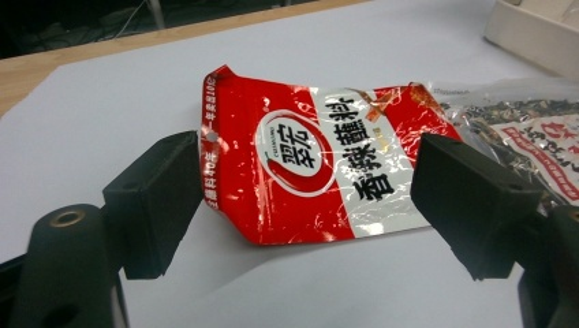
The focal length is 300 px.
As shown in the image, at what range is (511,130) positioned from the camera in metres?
0.257

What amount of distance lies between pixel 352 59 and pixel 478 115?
0.491ft

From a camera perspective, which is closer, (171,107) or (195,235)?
(195,235)

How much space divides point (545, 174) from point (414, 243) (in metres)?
0.121

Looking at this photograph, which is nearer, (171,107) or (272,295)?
(272,295)

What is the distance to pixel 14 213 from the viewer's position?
0.200 metres

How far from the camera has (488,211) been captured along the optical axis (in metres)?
0.075

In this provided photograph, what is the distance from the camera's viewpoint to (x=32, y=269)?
0.176ft

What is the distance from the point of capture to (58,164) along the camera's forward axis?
0.748 ft

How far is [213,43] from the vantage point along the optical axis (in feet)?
1.180

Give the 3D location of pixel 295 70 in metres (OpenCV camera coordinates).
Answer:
(0.007, -0.104, 0.329)

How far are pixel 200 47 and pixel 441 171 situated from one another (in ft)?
1.096

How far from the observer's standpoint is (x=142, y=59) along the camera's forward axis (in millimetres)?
329

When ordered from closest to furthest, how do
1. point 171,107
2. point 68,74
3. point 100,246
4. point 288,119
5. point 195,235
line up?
point 100,246 → point 195,235 → point 288,119 → point 171,107 → point 68,74

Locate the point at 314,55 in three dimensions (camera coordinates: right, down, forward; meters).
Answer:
(0.030, -0.129, 0.352)

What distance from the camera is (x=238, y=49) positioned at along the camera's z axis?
35.2cm

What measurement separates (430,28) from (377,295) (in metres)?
0.396

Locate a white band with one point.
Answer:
(385, 201)
